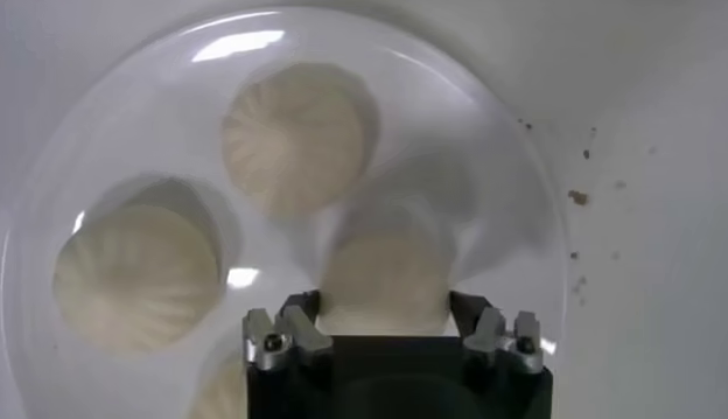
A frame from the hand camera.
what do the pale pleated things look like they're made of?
dough
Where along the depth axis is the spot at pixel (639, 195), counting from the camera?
around 25.5 centimeters
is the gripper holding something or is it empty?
holding something
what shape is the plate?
the plate is round.
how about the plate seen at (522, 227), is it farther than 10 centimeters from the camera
yes
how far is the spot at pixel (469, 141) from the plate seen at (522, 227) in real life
around 6.3 centimeters
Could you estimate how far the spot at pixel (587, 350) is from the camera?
around 25.3 centimeters
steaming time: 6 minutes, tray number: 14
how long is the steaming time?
6 minutes
